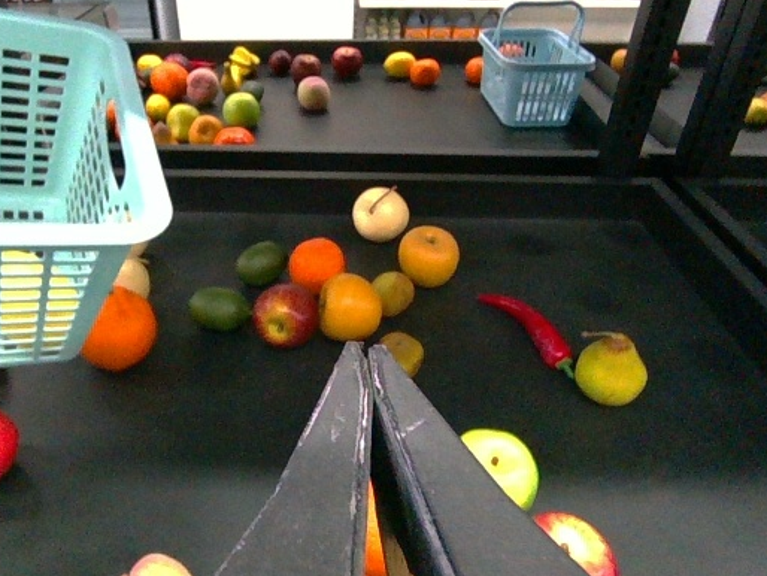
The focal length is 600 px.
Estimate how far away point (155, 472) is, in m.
0.60
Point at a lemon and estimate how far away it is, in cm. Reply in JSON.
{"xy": [611, 370], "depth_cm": 64.4}
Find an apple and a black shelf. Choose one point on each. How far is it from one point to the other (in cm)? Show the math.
Apple: pixel (285, 312), depth ≈ 71.6 cm
Black shelf: pixel (730, 317), depth ≈ 77.6 cm
Gap across the image ≈ 58.3 cm
Depth gap = 77.6 - 71.6 = 6.0 cm
Distance = sqrt(gap across the image^2 + depth gap^2) = sqrt(58.3^2 + 6.0^2) = 58.6 cm
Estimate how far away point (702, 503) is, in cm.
56.9
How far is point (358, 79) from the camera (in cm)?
172.7
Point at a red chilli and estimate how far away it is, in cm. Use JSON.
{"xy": [542, 332], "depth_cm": 74.0}
